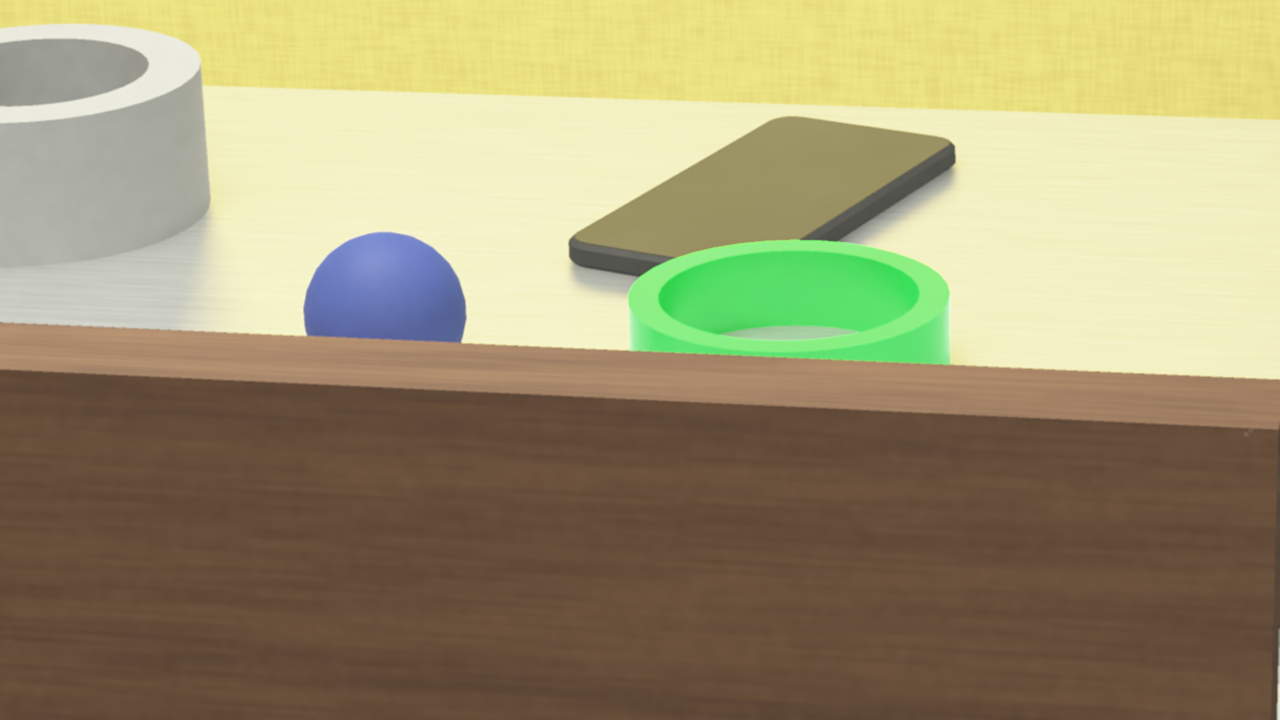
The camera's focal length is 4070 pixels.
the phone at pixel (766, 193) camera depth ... 1.31 meters
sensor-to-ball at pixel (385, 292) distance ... 1.15 meters
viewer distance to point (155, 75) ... 1.32 meters
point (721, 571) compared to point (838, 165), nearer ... Point (721, 571)
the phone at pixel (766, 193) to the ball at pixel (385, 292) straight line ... 0.20 meters
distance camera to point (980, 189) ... 1.34 meters
